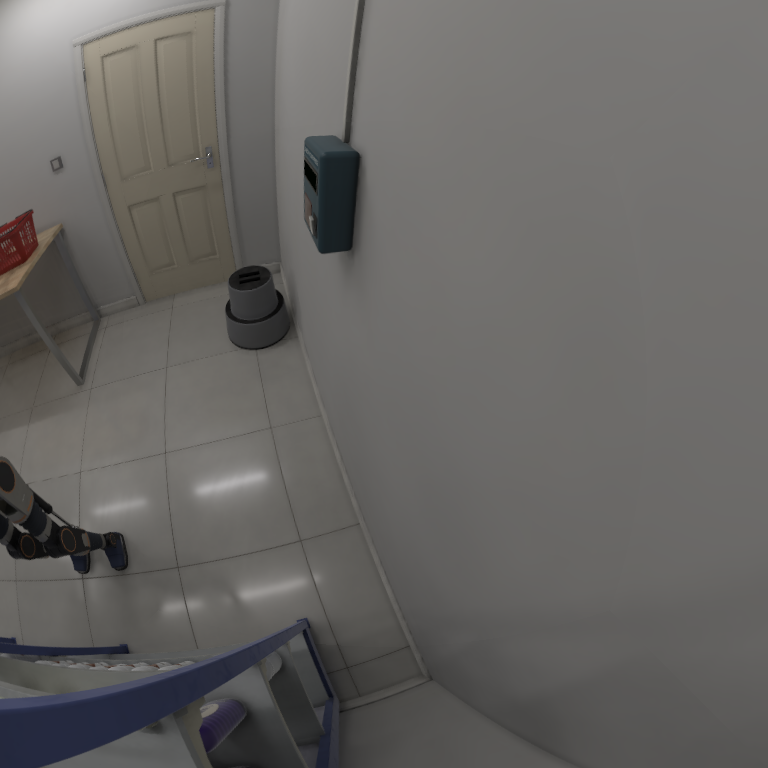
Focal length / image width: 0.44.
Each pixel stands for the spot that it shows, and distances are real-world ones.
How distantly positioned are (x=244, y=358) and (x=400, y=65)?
1836 mm

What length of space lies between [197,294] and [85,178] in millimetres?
1257

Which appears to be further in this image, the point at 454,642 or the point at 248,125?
the point at 248,125

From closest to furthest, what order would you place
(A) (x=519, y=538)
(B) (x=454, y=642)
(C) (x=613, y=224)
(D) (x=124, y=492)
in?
1. (C) (x=613, y=224)
2. (A) (x=519, y=538)
3. (B) (x=454, y=642)
4. (D) (x=124, y=492)

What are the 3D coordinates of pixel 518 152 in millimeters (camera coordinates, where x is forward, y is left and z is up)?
(209, -108, 187)

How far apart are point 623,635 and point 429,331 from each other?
0.421m

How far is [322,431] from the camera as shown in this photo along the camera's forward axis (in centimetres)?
167.5

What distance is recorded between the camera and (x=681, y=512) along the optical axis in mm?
146

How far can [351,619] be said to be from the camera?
3.757 ft

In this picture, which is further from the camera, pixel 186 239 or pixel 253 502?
pixel 186 239

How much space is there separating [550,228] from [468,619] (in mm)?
641

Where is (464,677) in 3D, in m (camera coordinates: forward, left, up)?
(0.598, -0.203, -0.741)

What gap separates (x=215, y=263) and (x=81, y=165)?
127.7 cm

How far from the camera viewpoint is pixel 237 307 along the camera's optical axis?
5.786 ft

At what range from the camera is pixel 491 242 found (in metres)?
0.279

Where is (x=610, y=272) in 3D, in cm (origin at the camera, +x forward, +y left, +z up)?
(17.5, -14.7, 7.3)

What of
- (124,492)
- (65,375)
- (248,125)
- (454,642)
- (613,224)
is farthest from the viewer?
(65,375)

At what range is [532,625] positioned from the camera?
0.322m

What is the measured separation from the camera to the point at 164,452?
1464mm

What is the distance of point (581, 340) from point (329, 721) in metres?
1.137

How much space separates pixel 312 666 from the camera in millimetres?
902

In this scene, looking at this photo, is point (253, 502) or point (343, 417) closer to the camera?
point (343, 417)

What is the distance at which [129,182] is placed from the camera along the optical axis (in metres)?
1.392
